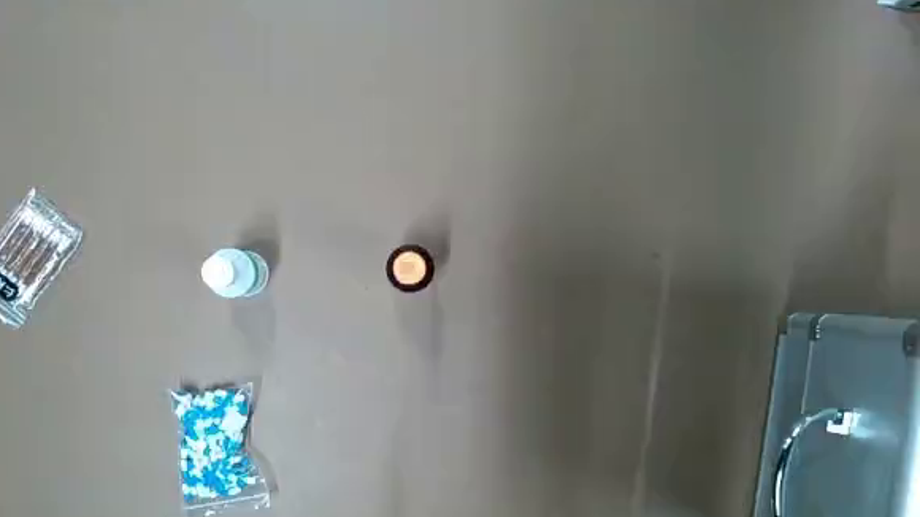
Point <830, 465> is 16.9cm above the table.
